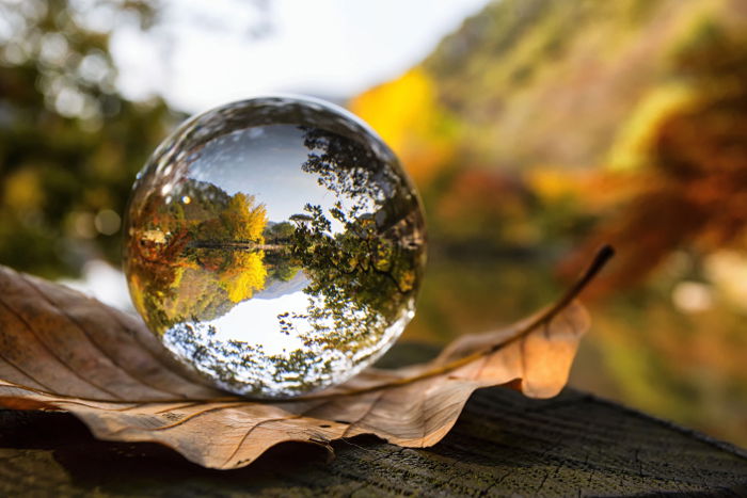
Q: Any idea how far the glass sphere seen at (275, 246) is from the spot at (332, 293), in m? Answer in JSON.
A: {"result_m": 0.019}
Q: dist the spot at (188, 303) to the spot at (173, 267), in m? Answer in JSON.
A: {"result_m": 0.011}
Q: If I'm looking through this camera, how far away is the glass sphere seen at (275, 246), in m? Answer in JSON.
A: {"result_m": 0.181}
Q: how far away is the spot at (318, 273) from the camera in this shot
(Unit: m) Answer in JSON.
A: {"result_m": 0.185}
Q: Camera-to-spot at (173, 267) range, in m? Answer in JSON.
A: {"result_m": 0.188}
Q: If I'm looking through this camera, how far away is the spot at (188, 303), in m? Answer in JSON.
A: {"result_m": 0.186}
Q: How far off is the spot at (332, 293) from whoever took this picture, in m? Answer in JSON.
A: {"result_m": 0.187}
